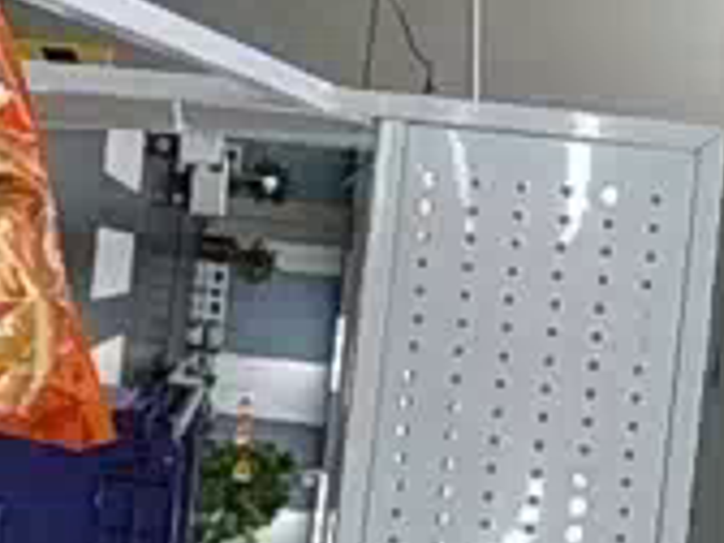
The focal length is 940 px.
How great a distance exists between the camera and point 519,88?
225.4 centimetres

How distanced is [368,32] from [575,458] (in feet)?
5.74

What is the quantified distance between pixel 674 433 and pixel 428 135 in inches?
8.68

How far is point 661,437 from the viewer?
0.58m

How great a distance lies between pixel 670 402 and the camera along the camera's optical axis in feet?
1.92

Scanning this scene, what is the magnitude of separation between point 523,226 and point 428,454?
0.474ft

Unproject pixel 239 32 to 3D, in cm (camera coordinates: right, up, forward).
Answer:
(-28.8, 55.7, 216.2)

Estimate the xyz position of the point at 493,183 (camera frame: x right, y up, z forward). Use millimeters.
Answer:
(72, 51, 571)

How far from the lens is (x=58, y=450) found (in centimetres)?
113.8

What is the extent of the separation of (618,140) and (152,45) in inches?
11.32

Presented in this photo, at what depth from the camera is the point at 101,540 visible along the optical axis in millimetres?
1137

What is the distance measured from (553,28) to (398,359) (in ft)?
6.06

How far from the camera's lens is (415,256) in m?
0.57

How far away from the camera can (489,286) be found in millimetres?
572

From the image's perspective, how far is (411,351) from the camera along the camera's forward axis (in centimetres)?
56.9

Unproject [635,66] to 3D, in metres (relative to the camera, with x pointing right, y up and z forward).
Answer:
(0.594, 0.462, 2.277)

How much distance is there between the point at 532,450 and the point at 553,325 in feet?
0.24

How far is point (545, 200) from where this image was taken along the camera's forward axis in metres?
0.57
